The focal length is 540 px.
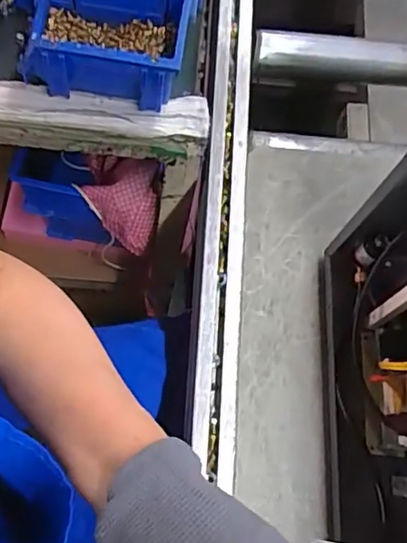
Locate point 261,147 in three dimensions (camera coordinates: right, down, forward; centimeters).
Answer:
(5.9, -13.1, 62.0)

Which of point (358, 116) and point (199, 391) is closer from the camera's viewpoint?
point (199, 391)

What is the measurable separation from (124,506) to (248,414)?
27.8cm

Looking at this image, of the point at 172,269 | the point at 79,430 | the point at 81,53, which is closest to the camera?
the point at 79,430

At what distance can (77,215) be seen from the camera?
781 millimetres

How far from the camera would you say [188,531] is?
229 mm

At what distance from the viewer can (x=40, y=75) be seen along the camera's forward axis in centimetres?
55.6

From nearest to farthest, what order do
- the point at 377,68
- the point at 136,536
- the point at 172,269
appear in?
the point at 136,536 → the point at 377,68 → the point at 172,269

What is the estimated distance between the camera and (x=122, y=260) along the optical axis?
88.8 centimetres

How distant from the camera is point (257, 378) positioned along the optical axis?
50.7cm

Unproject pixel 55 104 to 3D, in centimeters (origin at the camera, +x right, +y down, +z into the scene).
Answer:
(-15.7, -17.3, 57.5)

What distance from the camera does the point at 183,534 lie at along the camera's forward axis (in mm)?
229

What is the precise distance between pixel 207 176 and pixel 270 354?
19.7 centimetres

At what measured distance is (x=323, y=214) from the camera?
1.959 ft

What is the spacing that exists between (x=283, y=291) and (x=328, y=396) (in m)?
0.109

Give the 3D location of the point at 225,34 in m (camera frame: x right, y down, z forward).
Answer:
(0.022, -0.271, 0.675)

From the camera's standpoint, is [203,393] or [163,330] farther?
[163,330]

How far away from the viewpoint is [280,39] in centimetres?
70.5

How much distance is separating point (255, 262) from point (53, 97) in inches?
10.77

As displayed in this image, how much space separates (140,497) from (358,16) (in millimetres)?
764

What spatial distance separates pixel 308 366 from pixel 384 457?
0.339 feet

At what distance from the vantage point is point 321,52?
2.359ft

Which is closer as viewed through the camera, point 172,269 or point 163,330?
point 163,330
